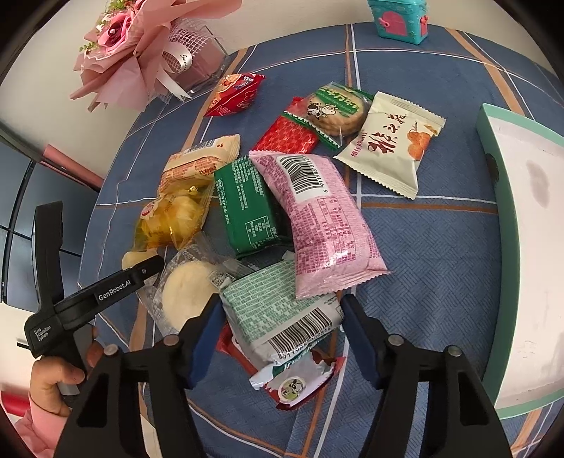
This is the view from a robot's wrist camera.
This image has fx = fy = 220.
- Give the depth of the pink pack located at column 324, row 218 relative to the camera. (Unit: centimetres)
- About 11.2 cm
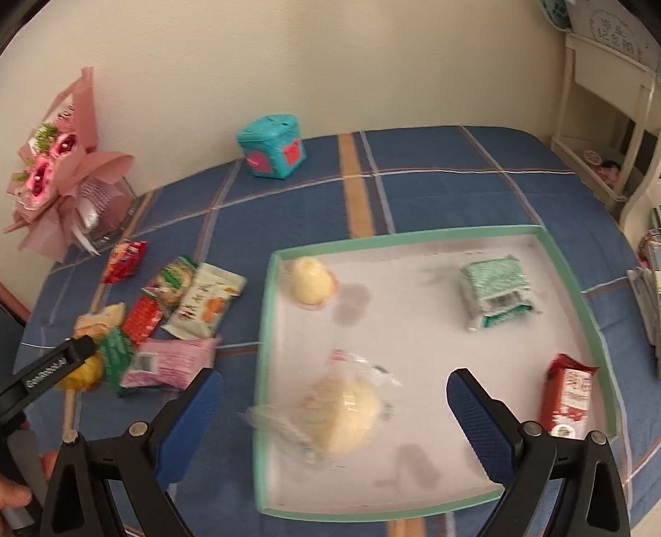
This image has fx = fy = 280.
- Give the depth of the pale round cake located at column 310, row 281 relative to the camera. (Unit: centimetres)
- About 24.3 cm
